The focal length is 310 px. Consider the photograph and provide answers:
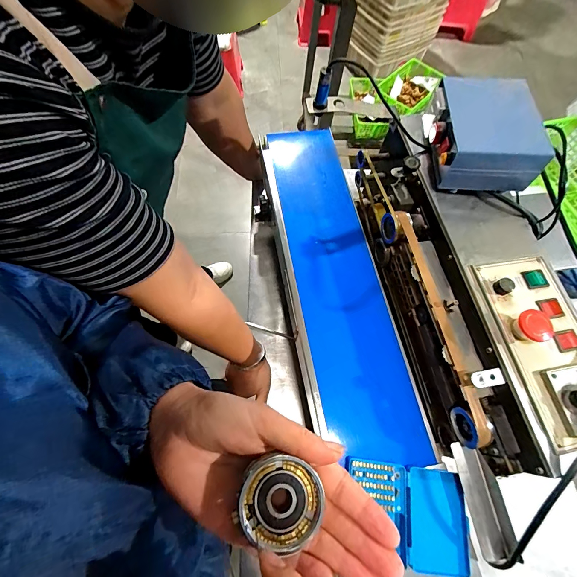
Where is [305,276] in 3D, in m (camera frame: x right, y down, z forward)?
(0.029, -0.020, 0.515)

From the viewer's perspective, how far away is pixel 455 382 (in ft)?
1.30

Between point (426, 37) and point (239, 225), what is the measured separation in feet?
4.35

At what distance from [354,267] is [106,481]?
0.42 meters

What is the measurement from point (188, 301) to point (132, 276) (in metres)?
0.08

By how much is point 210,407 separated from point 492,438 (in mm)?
353

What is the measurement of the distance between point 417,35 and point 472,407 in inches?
72.35

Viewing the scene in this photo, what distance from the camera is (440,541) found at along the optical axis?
1.207 ft

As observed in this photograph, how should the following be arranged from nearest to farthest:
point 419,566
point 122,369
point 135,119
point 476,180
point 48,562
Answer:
point 48,562
point 122,369
point 135,119
point 419,566
point 476,180

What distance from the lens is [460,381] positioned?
38.7 cm

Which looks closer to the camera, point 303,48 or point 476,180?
point 476,180

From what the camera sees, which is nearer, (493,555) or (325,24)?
(493,555)

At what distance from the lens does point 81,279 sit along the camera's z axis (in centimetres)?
27.8

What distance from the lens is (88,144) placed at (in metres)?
0.22

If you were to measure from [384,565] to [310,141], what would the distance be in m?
0.64

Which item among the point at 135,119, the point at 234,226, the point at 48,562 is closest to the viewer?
the point at 48,562

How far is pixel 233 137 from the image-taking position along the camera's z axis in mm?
577

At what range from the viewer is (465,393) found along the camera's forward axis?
0.38 m

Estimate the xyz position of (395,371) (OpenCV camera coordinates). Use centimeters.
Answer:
(15.1, 11.8, 43.8)

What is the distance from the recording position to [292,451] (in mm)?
180

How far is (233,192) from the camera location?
5.217 feet

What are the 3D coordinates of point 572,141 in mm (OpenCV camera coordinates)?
(710, -368, 775)

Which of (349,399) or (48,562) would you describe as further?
(349,399)
